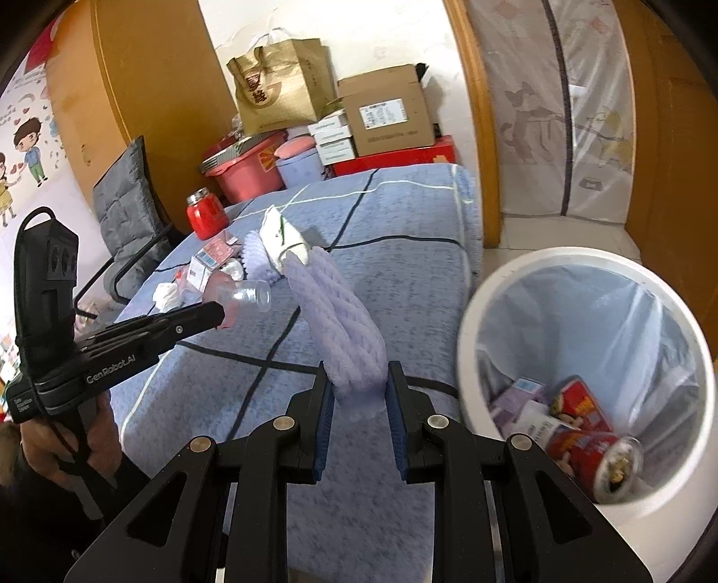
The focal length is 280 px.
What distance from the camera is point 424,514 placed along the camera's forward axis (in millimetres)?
110

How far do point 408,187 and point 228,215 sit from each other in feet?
1.43

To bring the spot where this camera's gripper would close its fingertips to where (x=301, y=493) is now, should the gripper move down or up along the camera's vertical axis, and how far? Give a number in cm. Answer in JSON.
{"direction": "down", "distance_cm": 7.3}

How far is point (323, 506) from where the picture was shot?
0.12 m

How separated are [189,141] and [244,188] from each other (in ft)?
1.02

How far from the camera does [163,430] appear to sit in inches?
7.17

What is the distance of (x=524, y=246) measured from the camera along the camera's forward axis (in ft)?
3.29

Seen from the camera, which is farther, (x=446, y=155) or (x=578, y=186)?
(x=578, y=186)

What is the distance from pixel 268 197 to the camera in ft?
1.89

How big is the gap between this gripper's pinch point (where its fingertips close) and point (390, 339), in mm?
70

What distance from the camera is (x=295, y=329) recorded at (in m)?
0.24

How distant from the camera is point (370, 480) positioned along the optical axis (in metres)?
0.13

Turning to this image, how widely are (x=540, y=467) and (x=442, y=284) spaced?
0.19m

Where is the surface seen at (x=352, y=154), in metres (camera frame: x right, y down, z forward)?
(-0.013, -0.467, 0.785)

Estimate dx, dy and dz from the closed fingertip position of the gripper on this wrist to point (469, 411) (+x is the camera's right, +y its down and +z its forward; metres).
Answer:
(0.063, 0.027, 0.011)

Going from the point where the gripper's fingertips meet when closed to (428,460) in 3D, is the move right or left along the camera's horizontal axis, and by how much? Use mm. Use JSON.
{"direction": "right", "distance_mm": 18}

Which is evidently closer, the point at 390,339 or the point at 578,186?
the point at 390,339

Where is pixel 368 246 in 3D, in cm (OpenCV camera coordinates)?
(1.2, -5.9, 29.4)

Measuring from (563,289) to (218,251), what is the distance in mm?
391

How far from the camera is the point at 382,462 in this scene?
0.440ft

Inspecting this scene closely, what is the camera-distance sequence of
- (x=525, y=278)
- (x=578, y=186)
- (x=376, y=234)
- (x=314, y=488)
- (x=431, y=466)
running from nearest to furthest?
(x=431, y=466) → (x=314, y=488) → (x=525, y=278) → (x=376, y=234) → (x=578, y=186)

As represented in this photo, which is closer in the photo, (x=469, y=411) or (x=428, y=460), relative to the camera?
(x=428, y=460)

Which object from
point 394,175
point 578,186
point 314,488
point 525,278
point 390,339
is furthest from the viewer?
point 578,186

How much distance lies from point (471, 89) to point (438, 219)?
72.2 centimetres

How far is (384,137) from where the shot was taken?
2.367ft

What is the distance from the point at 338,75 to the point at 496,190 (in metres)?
0.71

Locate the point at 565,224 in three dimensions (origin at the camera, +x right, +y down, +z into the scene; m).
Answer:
(1.013, -0.378, 1.021)
